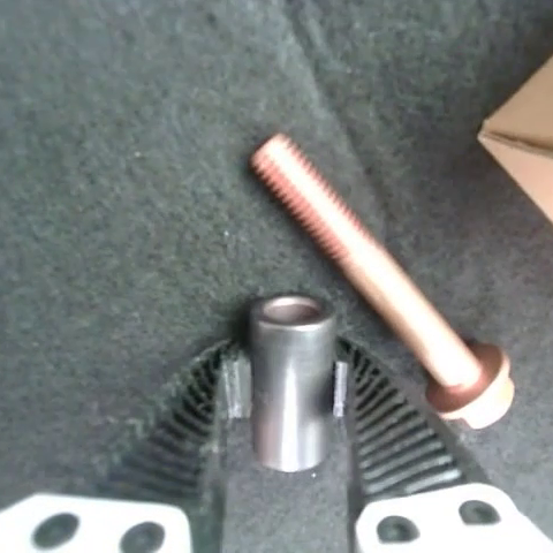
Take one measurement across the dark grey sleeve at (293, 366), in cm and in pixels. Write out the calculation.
Physical size ~ 4.1 cm
Opposite edges: (292, 295), (296, 471)
Apparent size = sqrt((296 - 292)**2 + (471 - 295)**2) = 176 px
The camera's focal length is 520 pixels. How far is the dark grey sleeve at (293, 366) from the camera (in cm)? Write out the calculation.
Distance from the camera = focal length * physical size / apparent size = 520 * 4.1 / 176 = 12.1 cm
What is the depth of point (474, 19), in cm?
10.4
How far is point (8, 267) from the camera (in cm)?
10.7
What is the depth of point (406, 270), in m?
0.12
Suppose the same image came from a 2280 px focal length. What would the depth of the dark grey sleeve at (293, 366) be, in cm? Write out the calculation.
Distance from the camera = focal length * physical size / apparent size = 2280 * 4.1 / 176 = 53.1 cm
